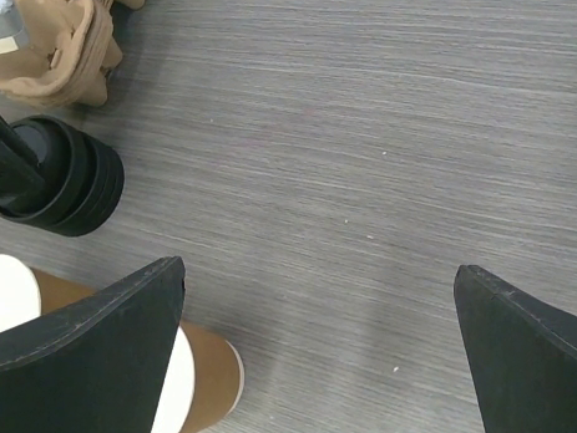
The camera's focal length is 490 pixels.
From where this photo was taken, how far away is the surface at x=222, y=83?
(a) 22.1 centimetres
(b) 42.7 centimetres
(b) 42.7 centimetres
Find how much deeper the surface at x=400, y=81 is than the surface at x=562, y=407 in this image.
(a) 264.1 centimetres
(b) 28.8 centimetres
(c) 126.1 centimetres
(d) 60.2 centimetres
(b) 28.8 centimetres
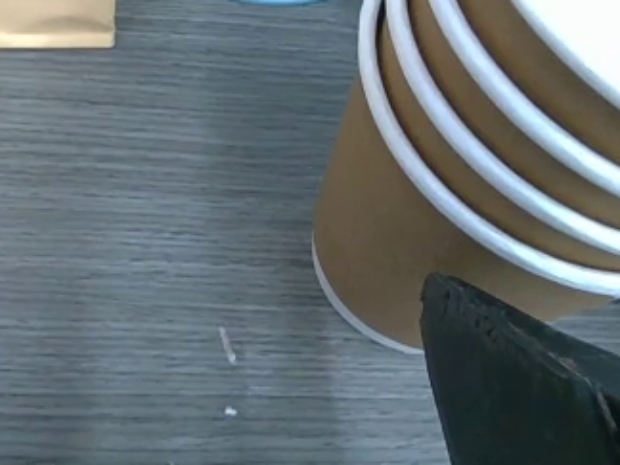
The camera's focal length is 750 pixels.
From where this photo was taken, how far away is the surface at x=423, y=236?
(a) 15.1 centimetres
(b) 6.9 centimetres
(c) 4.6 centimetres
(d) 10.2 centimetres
(a) 15.1 centimetres
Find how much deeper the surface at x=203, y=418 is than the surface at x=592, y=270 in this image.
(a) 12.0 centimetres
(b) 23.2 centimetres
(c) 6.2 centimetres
(c) 6.2 centimetres
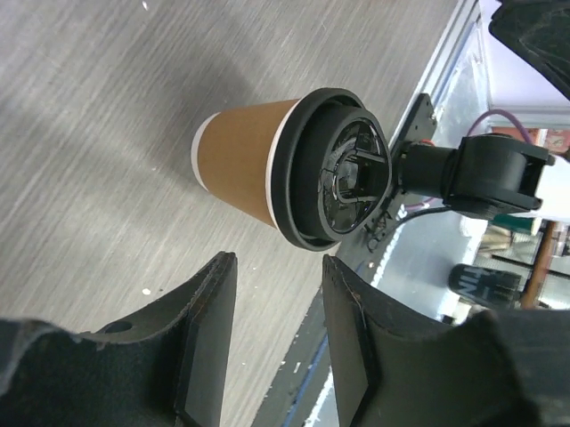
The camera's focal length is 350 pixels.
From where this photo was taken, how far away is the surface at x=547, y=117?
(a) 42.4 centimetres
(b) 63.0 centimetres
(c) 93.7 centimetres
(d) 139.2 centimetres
(b) 63.0 centimetres
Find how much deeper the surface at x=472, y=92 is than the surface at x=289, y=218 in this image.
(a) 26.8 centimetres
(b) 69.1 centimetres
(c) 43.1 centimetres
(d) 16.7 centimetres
(c) 43.1 centimetres
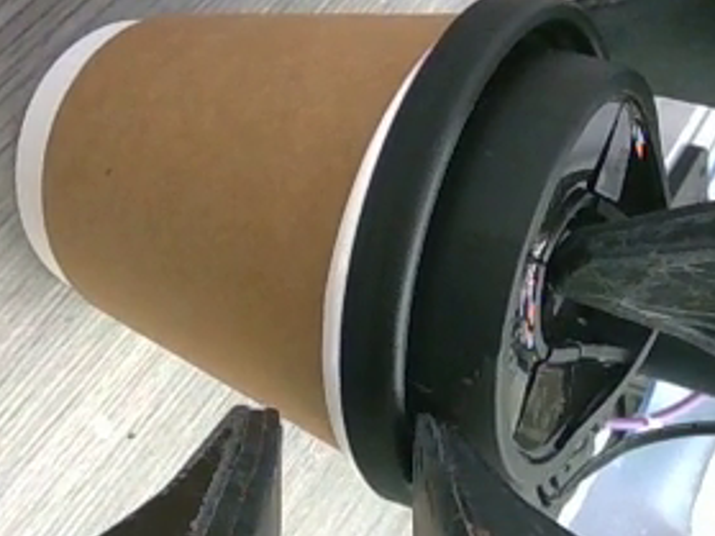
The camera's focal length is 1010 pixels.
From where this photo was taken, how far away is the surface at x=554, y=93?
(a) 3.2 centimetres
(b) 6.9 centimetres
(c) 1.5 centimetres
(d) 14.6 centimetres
(d) 14.6 centimetres
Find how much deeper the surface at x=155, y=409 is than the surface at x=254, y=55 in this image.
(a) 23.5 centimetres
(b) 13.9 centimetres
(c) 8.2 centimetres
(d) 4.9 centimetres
(c) 8.2 centimetres
